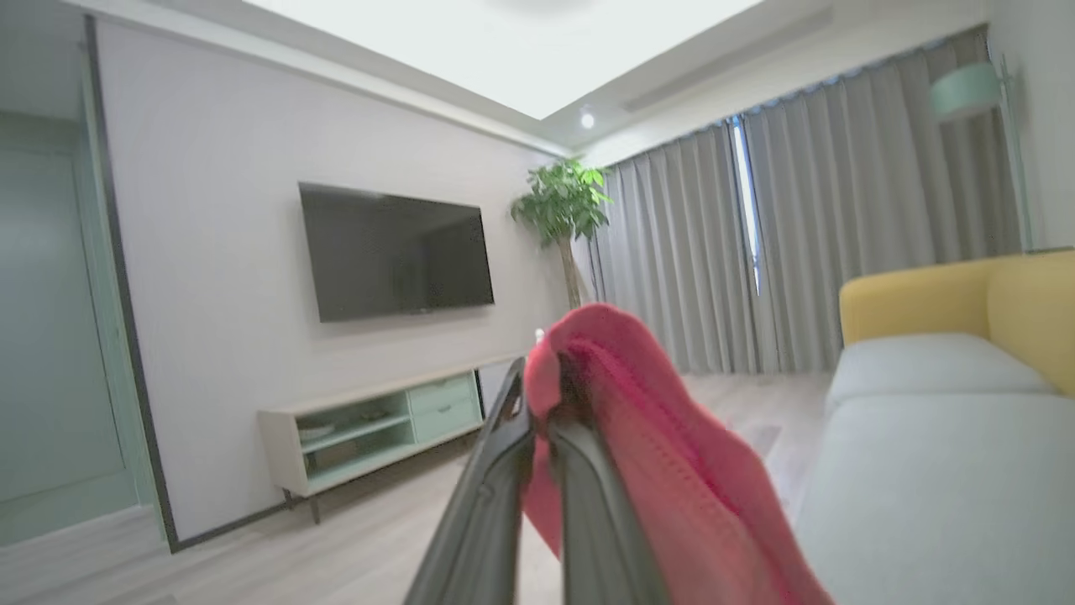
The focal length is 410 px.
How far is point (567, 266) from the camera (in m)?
3.44
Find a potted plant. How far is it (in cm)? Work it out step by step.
Location: (558, 208)
Edge pixels: (510, 211), (591, 238)
Size in pixels = √((591 − 510)² + (238 − 211)²) = 85 px
Real size ≈ 67.4 cm
Distance = focal length × real size ÷ size in pixels = 410 × 67.4 ÷ 85 = 325.1 cm
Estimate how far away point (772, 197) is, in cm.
306.9
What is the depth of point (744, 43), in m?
2.68
